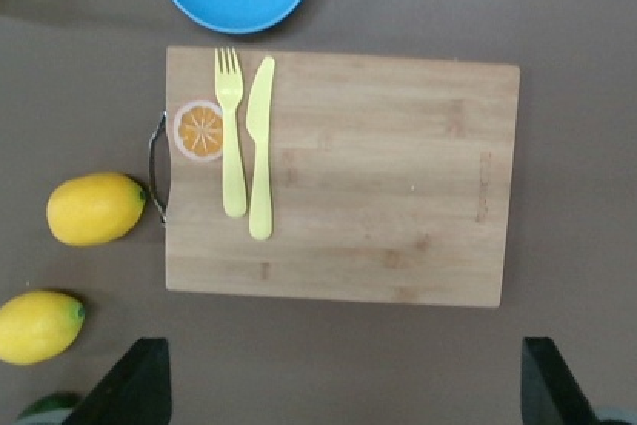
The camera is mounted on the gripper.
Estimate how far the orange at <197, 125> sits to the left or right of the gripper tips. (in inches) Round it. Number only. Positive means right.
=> -7
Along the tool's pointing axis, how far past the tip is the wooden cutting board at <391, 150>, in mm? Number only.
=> 402
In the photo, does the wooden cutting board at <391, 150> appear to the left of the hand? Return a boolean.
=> false
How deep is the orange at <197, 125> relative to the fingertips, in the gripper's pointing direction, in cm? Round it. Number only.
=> 40
